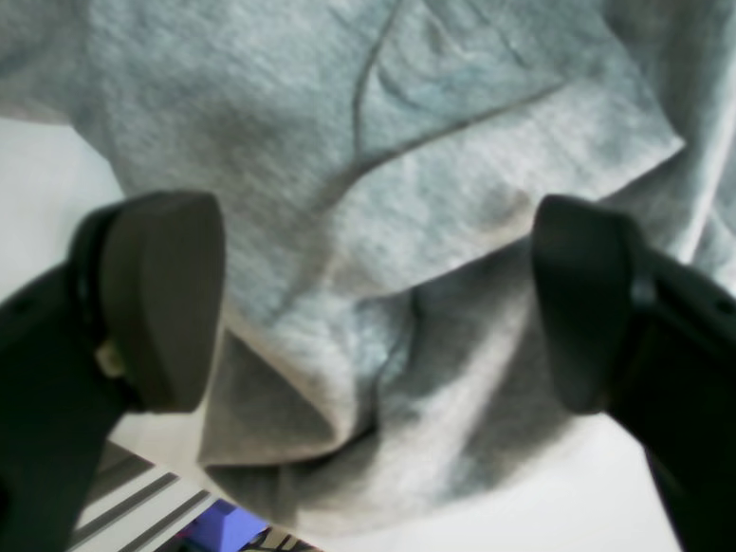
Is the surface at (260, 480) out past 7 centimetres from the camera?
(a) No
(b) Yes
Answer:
b
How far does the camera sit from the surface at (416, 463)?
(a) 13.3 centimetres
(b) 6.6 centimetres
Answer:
a
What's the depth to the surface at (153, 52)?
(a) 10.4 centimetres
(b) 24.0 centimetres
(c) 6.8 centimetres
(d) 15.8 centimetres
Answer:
d
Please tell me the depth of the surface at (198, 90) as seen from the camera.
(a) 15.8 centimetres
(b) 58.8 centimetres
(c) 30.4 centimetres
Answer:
a
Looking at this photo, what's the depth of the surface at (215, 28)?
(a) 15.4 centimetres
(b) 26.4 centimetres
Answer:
a
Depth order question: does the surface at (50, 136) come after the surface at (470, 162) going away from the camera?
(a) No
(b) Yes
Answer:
b
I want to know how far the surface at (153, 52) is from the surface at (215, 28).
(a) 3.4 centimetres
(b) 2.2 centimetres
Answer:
b
